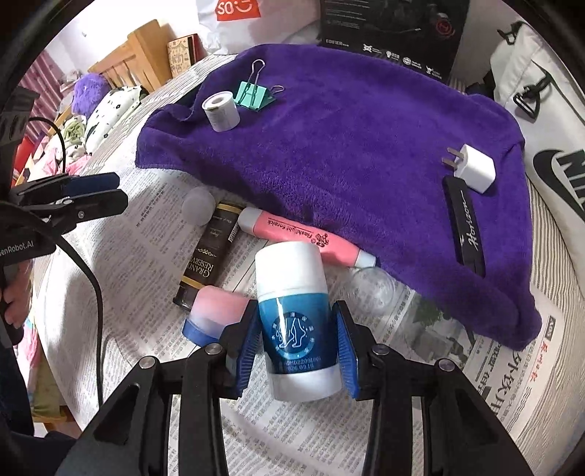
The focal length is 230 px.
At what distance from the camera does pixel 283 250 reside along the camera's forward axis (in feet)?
0.350

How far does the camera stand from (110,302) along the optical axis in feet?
0.436

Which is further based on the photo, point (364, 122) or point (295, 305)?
point (364, 122)

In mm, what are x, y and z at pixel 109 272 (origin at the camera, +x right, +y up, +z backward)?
(-163, -20, -144)

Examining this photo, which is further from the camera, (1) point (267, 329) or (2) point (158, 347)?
(2) point (158, 347)

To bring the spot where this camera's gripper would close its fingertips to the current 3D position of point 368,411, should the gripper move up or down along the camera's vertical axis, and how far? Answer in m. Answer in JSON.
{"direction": "down", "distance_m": 0.057}

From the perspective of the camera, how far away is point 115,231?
16.1 centimetres

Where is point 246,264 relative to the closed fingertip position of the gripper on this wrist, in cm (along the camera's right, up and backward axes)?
(-3.4, 2.7, -1.2)

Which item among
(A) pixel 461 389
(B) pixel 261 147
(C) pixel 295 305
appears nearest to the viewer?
(A) pixel 461 389

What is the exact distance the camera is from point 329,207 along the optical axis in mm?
109

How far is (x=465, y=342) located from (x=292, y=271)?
12.4 cm

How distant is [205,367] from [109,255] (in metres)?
0.167

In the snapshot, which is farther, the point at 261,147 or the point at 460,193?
the point at 261,147

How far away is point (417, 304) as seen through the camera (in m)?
0.122

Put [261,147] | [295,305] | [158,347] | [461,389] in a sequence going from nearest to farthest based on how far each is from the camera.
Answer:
[461,389] < [295,305] < [158,347] < [261,147]

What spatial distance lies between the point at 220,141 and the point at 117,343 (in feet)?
0.632

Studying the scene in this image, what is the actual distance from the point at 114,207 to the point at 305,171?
14.4cm

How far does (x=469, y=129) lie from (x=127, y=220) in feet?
1.157

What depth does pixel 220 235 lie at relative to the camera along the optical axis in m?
0.139

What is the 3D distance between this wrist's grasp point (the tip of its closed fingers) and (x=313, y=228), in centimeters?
5.0

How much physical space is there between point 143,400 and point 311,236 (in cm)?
11.5

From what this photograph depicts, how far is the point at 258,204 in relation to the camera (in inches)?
5.64

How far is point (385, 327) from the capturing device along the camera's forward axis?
120 mm

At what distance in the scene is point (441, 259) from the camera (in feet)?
0.306

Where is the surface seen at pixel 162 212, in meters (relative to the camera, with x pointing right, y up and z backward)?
(-0.114, 0.032, -0.164)

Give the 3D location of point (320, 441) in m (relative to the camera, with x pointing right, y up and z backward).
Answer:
(0.014, -0.112, -0.095)

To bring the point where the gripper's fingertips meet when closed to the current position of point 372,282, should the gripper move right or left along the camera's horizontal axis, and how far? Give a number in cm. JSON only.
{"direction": "right", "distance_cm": 4.4}
